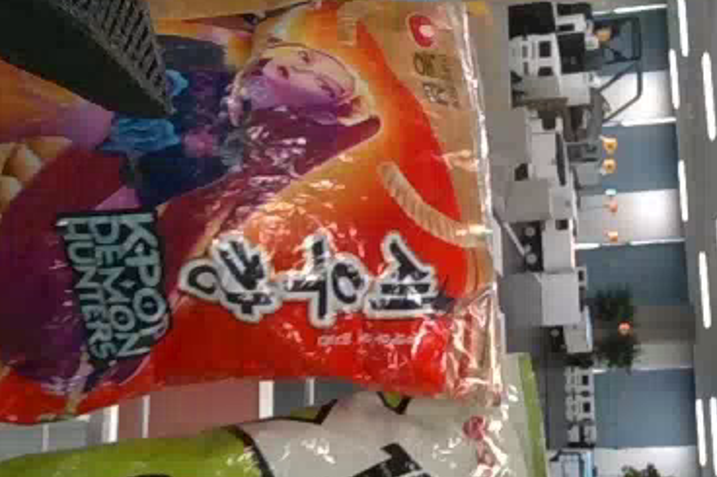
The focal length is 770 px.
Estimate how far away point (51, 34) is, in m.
0.122
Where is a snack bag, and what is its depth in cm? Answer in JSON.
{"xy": [291, 228], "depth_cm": 25.7}
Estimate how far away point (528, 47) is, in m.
7.730
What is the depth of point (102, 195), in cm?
24.6
